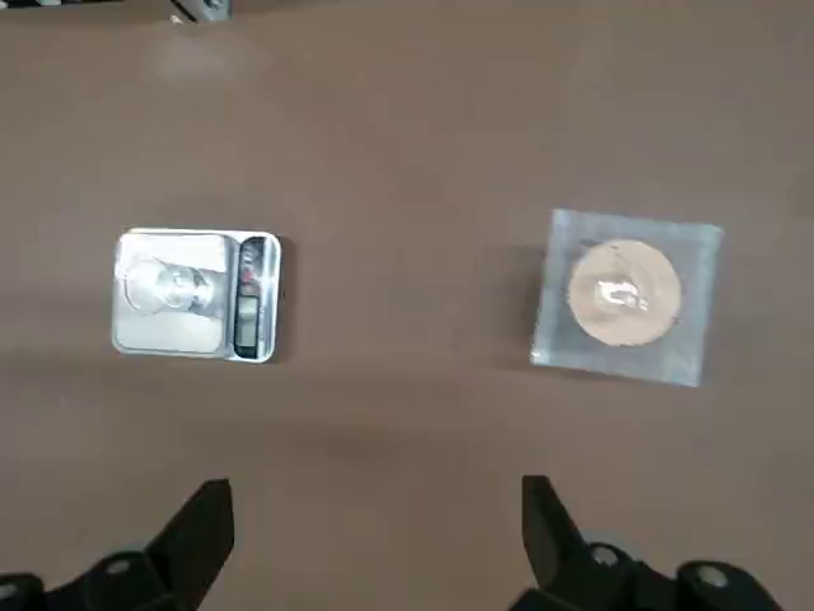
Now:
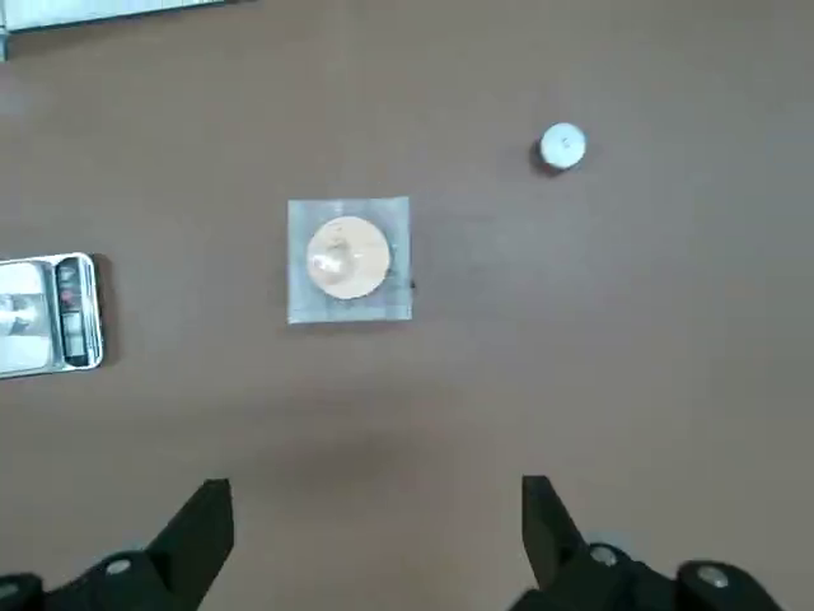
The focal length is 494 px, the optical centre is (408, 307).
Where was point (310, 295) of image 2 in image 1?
[564, 332]
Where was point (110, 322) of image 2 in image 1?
[286, 315]
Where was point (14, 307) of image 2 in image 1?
[195, 282]
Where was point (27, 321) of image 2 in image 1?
[202, 300]
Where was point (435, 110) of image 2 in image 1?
[716, 118]
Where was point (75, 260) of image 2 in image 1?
[262, 240]
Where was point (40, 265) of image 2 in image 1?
[227, 240]
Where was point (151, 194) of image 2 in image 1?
[353, 178]
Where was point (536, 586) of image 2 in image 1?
on the gripper
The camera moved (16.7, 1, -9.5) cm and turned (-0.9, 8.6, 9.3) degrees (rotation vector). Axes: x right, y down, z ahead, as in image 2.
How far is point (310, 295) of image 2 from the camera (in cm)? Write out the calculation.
Match in image 1: (564, 332)
Lens distortion: small
Without the rotation = (564, 332) rotated by (0.9, -8.6, -9.3) degrees = (487, 305)
Parallax in x = 487 - 310 = 177 px
Pixels from centre = 487 - 408 = 79 px
Depth = (focal length * move right - pixels from centre * move ahead) / parallax = (494 * 16.7 - 79 * (-9.5)) / 177 = (8249.8 - (-750.5)) / 177 = 9000.3 / 177 = 50.8 cm
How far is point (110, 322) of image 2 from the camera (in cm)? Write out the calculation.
Match in image 1: (286, 315)
Lens distortion: small
Without the rotation = (286, 315) rotated by (0.9, -8.6, -9.3) degrees = (207, 334)
Parallax in x = 207 - 110 = 97 px
Pixels from centre = 207 - 408 = -201 px
Depth = (focal length * move right - pixels from centre * move ahead) / parallax = (494 * 16.7 - (-201) * (-9.5)) / 97 = (8249.8 - 1909.5) / 97 = 6340.3 / 97 = 65.4 cm
